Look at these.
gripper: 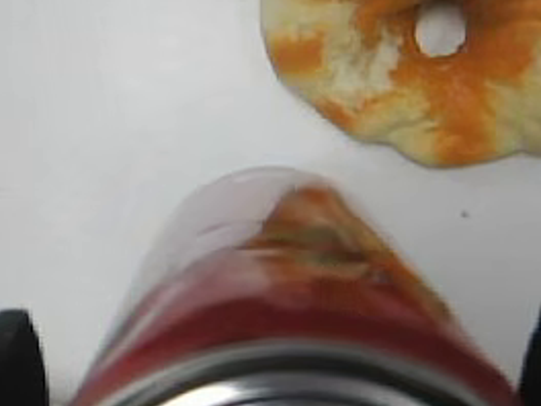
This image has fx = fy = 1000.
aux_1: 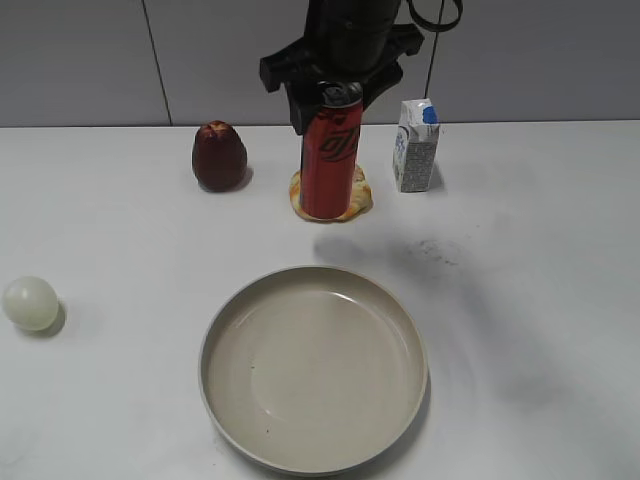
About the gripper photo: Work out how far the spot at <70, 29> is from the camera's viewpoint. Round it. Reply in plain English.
The camera sees the spot at <70, 29> at a depth of 29 centimetres.

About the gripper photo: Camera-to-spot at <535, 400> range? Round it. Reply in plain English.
Relative to the camera, the spot at <535, 400> sits at a depth of 11 centimetres.

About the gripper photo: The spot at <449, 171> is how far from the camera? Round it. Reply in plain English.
From the lens, the spot at <449, 171> is about 29 centimetres away.

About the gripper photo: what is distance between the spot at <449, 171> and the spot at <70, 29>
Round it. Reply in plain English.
The distance from the spot at <449, 171> to the spot at <70, 29> is 12 centimetres.

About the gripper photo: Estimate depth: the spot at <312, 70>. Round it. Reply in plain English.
The spot at <312, 70> appears at a camera distance of 27 centimetres.

